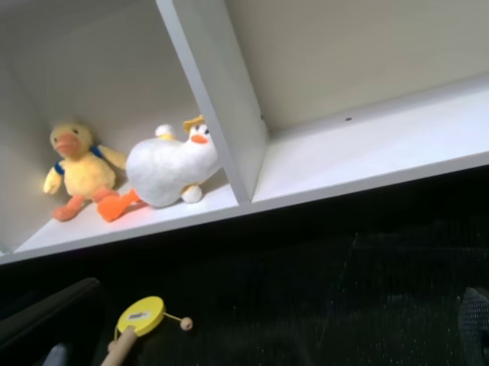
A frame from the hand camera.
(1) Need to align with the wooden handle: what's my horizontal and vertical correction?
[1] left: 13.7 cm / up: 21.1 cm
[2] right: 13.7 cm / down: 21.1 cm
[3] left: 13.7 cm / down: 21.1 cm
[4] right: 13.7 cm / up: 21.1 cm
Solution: [3]
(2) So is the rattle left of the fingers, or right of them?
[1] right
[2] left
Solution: [2]
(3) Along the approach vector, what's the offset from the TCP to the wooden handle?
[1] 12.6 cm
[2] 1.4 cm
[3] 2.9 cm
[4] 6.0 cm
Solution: [1]
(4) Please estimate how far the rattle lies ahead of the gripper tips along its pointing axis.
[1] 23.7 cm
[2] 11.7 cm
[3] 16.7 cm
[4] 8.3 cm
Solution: [3]
